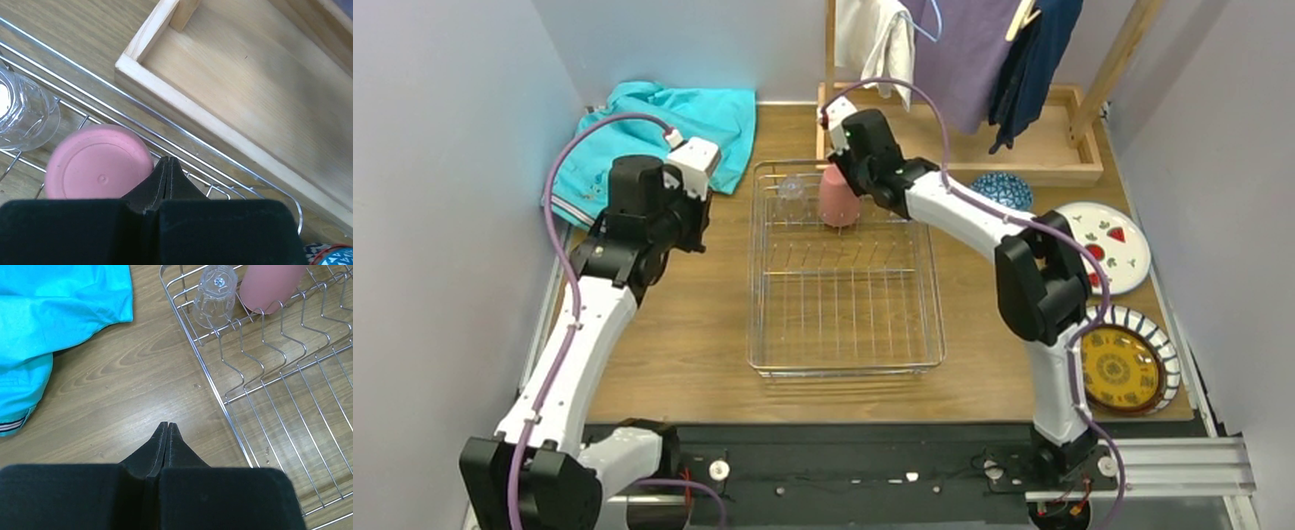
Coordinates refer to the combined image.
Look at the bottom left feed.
nearer the camera, pixel (4,328) or pixel (61,391) ... pixel (4,328)
distance from camera to pixel (204,338) ... 37 centimetres
Distance (pixel (304,297), pixel (61,391)) ... 44 centimetres
camera range to pixel (59,332) ... 31 centimetres
